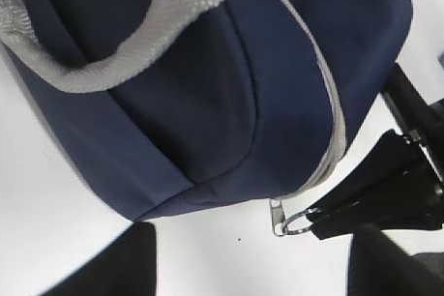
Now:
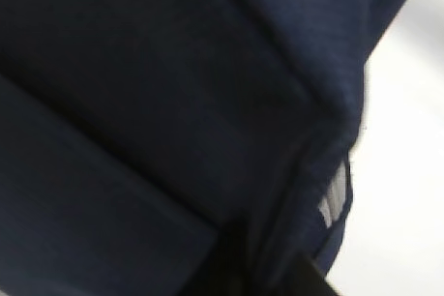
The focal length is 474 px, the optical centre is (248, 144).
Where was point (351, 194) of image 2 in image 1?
[321, 160]
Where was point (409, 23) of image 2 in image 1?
[427, 49]
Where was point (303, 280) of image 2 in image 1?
on the gripper
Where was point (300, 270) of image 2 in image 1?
on the gripper
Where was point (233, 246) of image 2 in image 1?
on the gripper
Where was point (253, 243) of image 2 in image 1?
on the gripper
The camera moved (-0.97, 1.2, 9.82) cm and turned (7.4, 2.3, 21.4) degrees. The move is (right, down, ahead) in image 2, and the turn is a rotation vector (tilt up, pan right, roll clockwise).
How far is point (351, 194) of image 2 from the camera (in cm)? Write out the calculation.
Same point in image 1: (321, 160)
Lens distortion: small
With the camera's turn undone = (321, 160) rotated by (-7.4, -2.3, -21.4) degrees = (315, 196)
Parallax in x = 315 - 351 = -36 px
Pixels from centre = 315 - 248 = 67 px
Depth = (focal length * move right - pixels from centre * move ahead) / parallax = (474 * (-0.97) - 67 * 9.82) / (-36) = (-459.78 - 657.94) / (-36) = -1117.72 / (-36) = 31.0 cm
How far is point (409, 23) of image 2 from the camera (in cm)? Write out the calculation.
Same point in image 1: (427, 49)
Lens distortion: small
With the camera's turn undone = (427, 49) rotated by (-7.4, -2.3, -21.4) degrees = (368, 58)
Parallax in x = 368 - 409 = -41 px
Pixels from centre = 368 - 248 = 120 px
Depth = (focal length * move right - pixels from centre * move ahead) / parallax = (474 * (-0.97) - 120 * 9.82) / (-41) = (-459.78 - 1178.4) / (-41) = -1638.18 / (-41) = 40.0 cm
